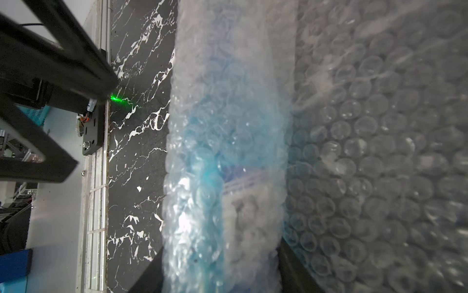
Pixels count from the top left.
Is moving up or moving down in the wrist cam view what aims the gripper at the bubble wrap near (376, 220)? up
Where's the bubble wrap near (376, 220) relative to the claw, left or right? right
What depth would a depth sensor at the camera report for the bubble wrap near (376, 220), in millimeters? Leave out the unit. 81
